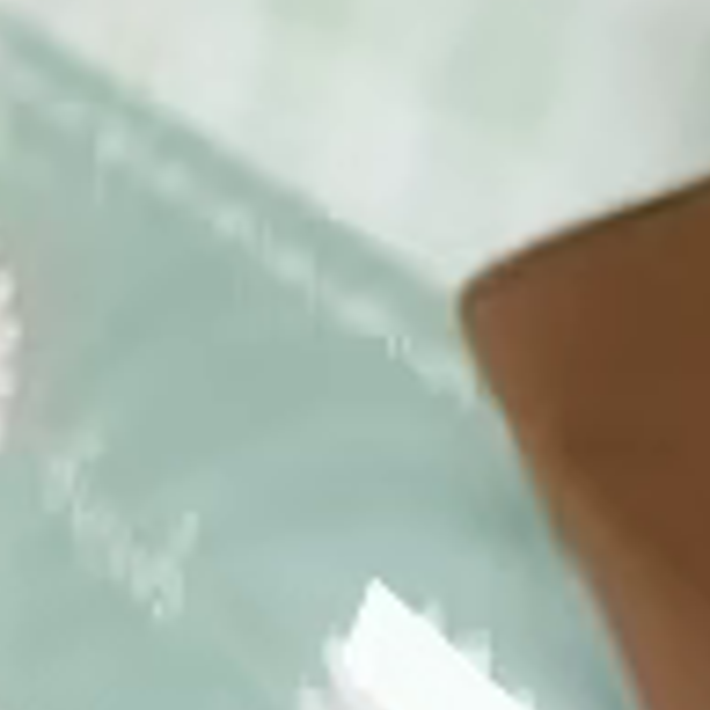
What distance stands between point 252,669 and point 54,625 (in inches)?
4.85

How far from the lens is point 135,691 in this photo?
0.54 m

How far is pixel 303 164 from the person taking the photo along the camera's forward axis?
0.46m

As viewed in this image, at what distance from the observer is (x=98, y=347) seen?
0.55 meters

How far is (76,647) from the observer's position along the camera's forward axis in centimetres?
56.8

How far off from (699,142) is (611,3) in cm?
3.9

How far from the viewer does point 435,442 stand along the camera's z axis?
1.368ft

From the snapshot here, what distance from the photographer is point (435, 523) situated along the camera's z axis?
1.368 feet

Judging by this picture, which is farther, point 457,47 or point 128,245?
point 128,245

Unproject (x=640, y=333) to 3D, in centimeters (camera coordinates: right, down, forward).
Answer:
(5.1, -0.4, 30.7)

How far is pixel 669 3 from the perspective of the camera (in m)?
0.35

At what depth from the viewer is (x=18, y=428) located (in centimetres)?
60.1

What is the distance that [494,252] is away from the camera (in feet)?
1.31

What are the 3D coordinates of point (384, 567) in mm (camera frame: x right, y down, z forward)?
(8, 55, 434)

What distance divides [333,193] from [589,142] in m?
0.09

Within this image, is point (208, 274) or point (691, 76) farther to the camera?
point (208, 274)

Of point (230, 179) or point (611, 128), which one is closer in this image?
point (611, 128)

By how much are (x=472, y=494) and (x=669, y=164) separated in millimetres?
95

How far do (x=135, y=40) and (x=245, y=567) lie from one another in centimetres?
16.9

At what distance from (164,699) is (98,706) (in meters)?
0.04

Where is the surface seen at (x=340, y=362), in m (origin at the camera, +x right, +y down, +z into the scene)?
(-0.004, 0.002, 0.448)
